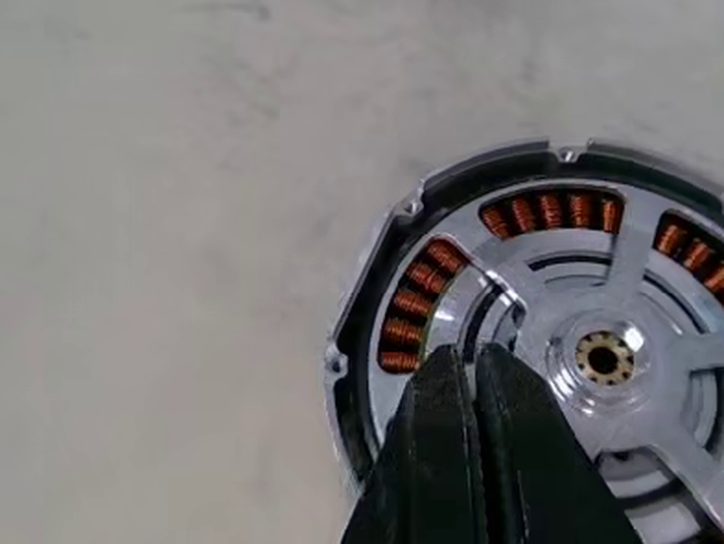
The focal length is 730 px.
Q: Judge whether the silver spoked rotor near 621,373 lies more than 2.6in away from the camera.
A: yes
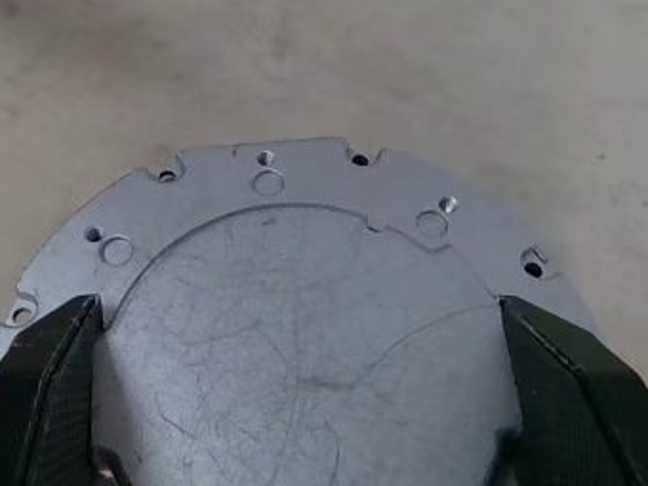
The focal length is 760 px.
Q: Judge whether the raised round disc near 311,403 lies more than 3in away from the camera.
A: yes
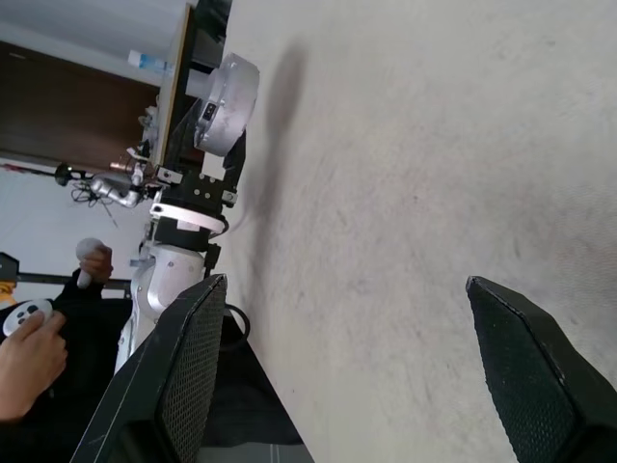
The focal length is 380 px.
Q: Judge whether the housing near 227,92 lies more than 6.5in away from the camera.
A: yes
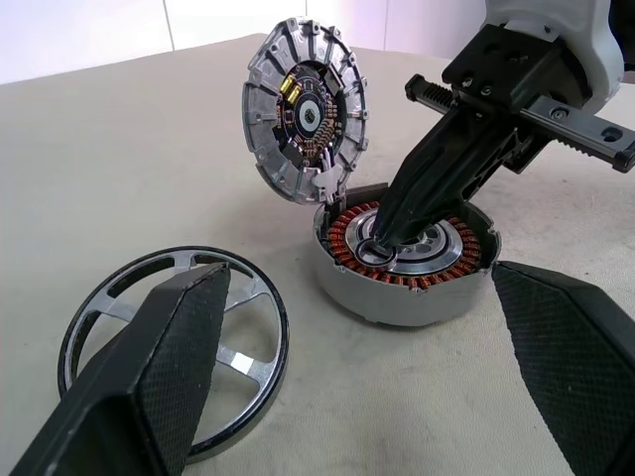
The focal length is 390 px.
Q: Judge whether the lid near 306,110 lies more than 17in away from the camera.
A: no
